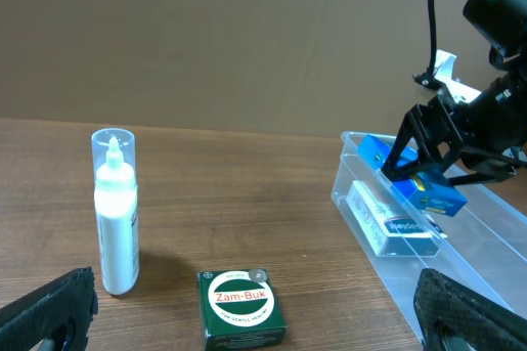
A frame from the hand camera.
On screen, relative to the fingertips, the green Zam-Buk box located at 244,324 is lower.
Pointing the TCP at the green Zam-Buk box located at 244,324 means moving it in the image down.
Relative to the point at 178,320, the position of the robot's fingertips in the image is higher.
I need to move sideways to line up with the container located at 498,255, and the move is 25.9cm to the right.
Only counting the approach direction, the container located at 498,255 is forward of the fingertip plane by 20.6cm.
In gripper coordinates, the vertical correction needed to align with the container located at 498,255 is 16.7cm down.
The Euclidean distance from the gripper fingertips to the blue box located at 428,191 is 31.3cm.
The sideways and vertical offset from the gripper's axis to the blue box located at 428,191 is 18.0cm to the right and 10.5cm down.
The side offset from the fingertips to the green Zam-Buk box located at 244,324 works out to 1.0cm to the left.
